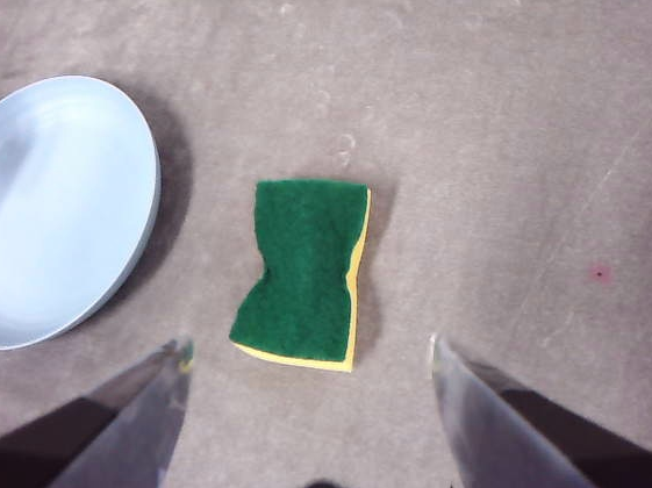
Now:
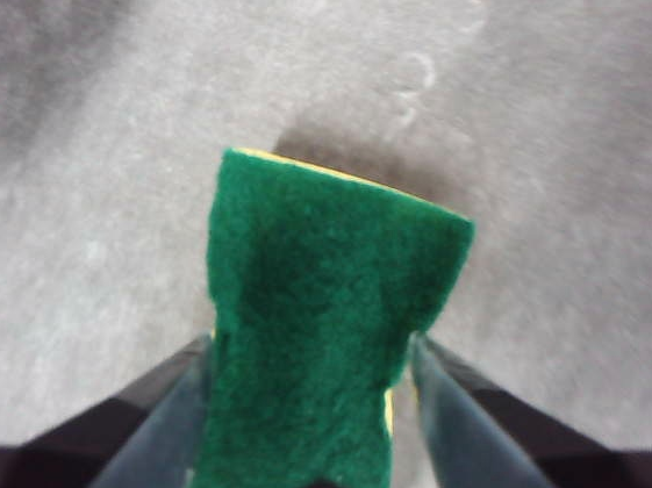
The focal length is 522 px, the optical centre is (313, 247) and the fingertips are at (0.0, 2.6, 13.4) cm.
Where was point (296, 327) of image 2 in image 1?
[295, 244]
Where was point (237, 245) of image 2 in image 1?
[266, 219]
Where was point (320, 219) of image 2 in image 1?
[298, 197]
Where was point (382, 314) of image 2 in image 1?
[334, 235]
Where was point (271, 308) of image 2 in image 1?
[283, 241]
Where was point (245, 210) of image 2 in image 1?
[268, 203]
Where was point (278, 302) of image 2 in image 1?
[286, 237]
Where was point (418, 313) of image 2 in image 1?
[350, 229]
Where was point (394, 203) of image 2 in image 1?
[329, 183]
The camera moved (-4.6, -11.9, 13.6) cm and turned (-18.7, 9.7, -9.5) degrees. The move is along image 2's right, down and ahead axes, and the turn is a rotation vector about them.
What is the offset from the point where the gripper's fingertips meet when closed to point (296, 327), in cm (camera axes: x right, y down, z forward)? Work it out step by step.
Same point in image 1: (295, 244)
Lens distortion: small
Without the rotation = (295, 244) rotated by (18.7, -9.7, 9.5) degrees = (217, 54)
Disparity in y = 54 - 327 = -273 px
Pixels from centre = 54 - 247 = -193 px
Depth = (focal length * move down - pixels from centre * move ahead) / disparity = (522 * (-11.9) - (-193) * 13.6) / (-273) = (-6211.8 - (-2624.8)) / (-273) = -3587 / (-273) = 13.1 cm
Right of the camera = (x - centre x) * depth / focal length = (296 - 313) * 13.1 / 522 = -0.4 cm
Down from the camera = (y - centre y) * depth / focal length = (327 - 247) * 13.1 / 522 = 2.0 cm
Offset = (right, down, depth) - fingertips = (-0.4, 2.0, 13.1) - (0.0, 2.6, 13.4) = (-0.4, -0.6, -0.3) cm
Is that point where the fingertips would close? yes
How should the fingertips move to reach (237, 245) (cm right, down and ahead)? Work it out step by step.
Same point in image 1: (266, 219)
Lens distortion: small
Without the rotation = (266, 219) rotated by (18.7, -9.7, 9.5) degrees = (188, 19)
Disparity in y = 19 - 245 = -226 px
Pixels from centre = 19 - 247 = -228 px
Depth = (focal length * move down - pixels from centre * move ahead) / disparity = (522 * (-11.9) - (-228) * 13.6) / (-226) = (-6211.8 - (-3100.8)) / (-226) = -3111 / (-226) = 13.8 cm
Right of the camera = (x - centre x) * depth / focal length = (237 - 313) * 13.8 / 522 = -2.0 cm
Down from the camera = (y - centre y) * depth / focal length = (245 - 247) * 13.8 / 522 = -0.1 cm
Offset = (right, down, depth) - fingertips = (-2.0, -0.1, 13.8) - (0.0, 2.6, 13.4) = (-2.0, -2.7, 0.4) cm
Is that point where the fingertips would close? no
